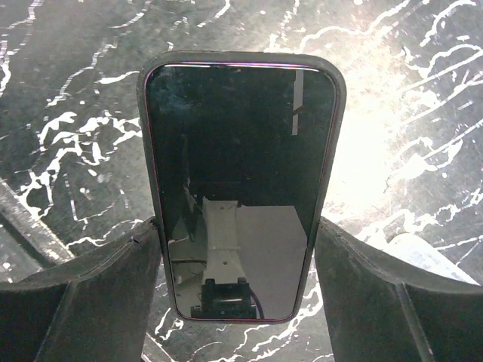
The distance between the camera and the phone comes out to 0.110 meters.
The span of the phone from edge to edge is 0.073 meters.
